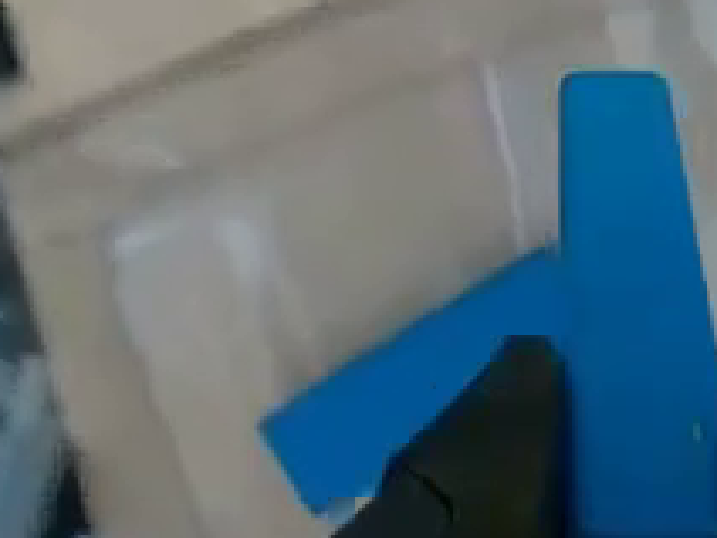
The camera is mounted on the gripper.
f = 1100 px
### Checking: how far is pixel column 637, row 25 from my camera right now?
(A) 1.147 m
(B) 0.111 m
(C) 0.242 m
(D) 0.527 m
(C) 0.242 m

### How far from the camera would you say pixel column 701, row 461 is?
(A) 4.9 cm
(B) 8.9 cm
(B) 8.9 cm

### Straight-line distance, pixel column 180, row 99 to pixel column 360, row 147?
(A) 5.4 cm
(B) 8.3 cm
(A) 5.4 cm

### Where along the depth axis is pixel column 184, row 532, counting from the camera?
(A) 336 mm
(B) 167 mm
(A) 336 mm

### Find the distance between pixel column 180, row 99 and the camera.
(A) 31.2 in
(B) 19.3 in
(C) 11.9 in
(C) 11.9 in

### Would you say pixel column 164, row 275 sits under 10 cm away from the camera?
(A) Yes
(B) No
(B) No

